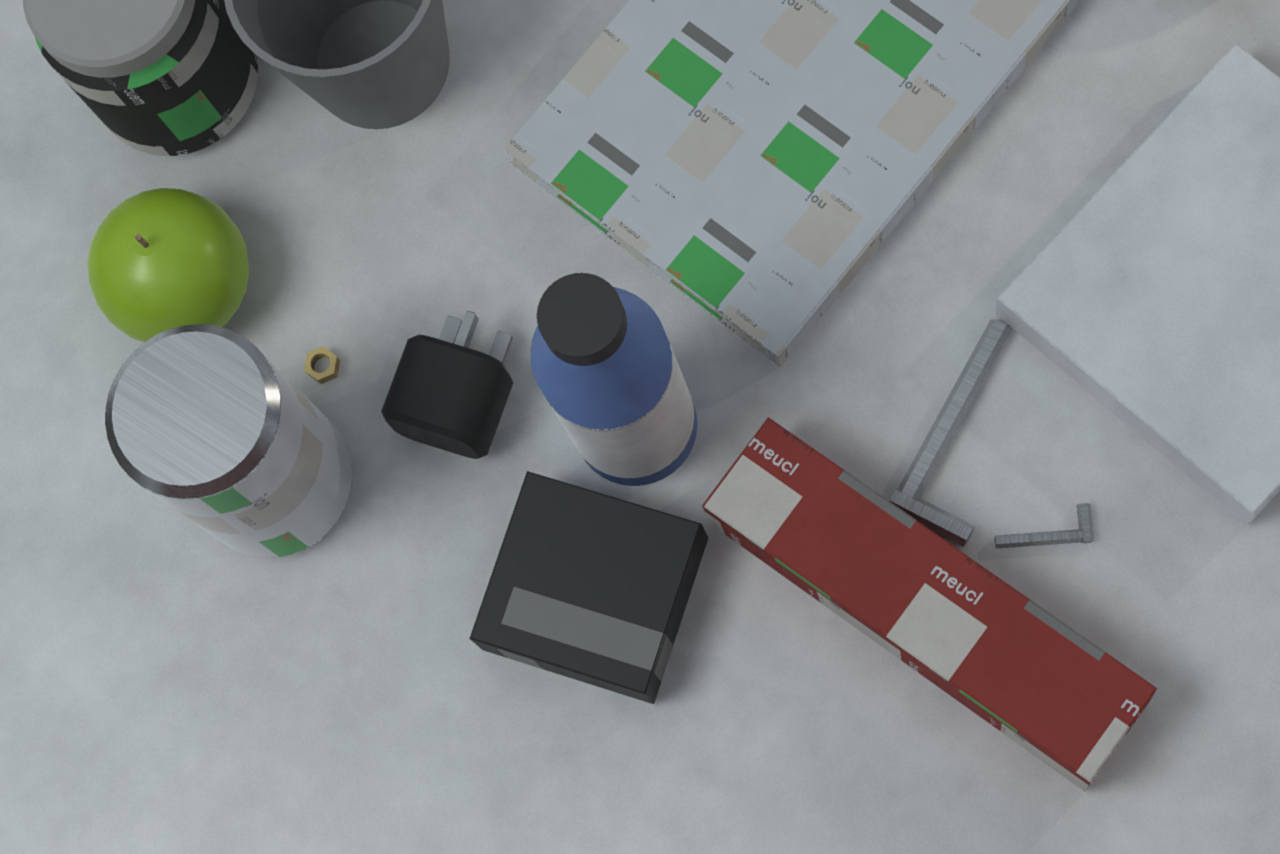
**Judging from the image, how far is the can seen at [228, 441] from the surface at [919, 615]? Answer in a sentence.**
It's about 26.6 centimeters.

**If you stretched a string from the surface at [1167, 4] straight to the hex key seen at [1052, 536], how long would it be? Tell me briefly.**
~23.0 centimeters

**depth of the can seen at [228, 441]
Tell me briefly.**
Approximately 90.4 centimeters.

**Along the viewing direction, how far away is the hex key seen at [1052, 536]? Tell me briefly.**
97.8 centimeters from the camera.

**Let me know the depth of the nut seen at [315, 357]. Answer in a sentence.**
The depth is 103.3 centimeters.

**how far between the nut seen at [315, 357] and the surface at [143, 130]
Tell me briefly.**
About 11.8 centimeters, straight-line.

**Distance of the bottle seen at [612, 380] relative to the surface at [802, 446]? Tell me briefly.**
Roughly 11.1 centimeters.

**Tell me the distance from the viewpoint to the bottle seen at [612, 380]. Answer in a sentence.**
I'd estimate 88.3 centimeters.

